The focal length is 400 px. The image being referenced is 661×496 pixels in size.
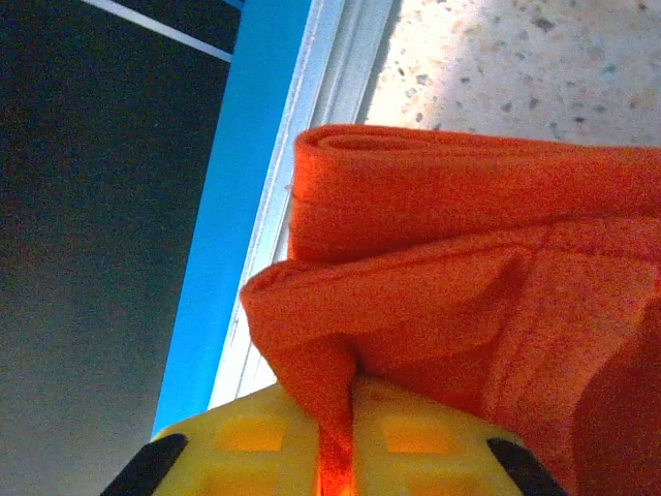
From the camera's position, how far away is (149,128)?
149mm

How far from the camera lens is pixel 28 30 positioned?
0.385 feet

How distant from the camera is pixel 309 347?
68 mm

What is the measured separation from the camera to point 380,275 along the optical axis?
68 millimetres

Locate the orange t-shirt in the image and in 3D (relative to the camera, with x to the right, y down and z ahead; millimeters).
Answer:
(445, 248), at (20, 0, 70)

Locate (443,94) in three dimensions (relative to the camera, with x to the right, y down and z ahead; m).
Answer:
(0.030, -0.040, 0.105)

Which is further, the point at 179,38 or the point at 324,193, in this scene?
the point at 179,38

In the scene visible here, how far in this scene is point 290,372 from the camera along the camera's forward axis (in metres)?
0.068

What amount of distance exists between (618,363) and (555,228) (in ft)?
0.090

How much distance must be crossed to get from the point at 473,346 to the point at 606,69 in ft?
0.221

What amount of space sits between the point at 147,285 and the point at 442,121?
0.138m

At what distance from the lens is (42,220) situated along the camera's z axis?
13.5cm

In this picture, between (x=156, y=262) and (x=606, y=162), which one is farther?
(x=156, y=262)

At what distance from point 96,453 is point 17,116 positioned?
0.154 metres

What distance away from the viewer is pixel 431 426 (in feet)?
0.226

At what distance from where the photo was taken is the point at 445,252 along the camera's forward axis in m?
0.070

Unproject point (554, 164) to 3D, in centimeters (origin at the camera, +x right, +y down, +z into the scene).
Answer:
(3.8, -1.4, 6.8)

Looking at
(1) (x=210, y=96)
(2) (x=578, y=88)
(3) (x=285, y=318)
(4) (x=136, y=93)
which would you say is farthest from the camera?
(1) (x=210, y=96)
